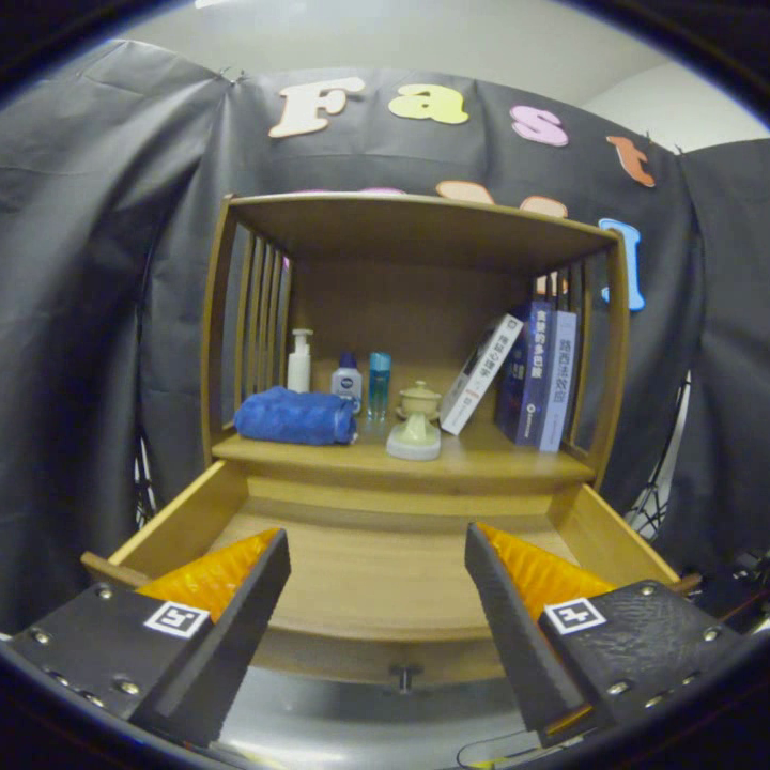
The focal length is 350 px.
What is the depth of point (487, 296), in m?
0.722
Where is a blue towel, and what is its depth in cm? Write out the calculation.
Pixel: (281, 415)
Opposite edges: (237, 410), (355, 421)
Apparent span = sqrt((355 - 237)**2 + (421 - 410)**2) = 119 px
True span ~ 16.9 cm
Depth = focal length * true span / apparent span = 350 * 16.9 / 119 = 49.7 cm
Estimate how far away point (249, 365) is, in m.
0.530
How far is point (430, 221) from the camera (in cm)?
43.5
